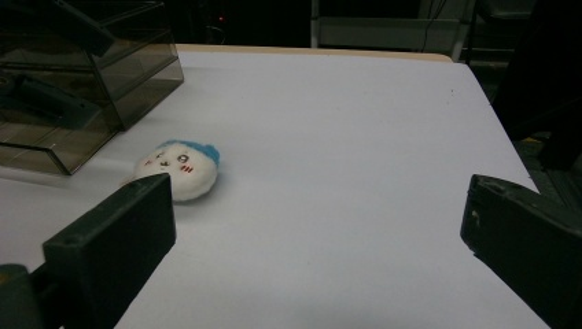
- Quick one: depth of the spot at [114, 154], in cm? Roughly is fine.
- 29 centimeters
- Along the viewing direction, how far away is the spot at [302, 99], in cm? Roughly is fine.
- 36 centimeters
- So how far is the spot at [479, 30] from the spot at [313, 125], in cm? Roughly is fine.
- 200 centimeters
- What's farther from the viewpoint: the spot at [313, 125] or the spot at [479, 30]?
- The spot at [479, 30]
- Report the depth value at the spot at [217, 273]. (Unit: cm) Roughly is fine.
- 19 centimeters
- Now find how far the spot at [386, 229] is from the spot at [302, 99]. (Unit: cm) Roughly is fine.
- 20 centimeters
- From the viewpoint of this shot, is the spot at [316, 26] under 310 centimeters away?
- Yes
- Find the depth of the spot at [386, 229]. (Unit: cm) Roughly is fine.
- 21 centimeters
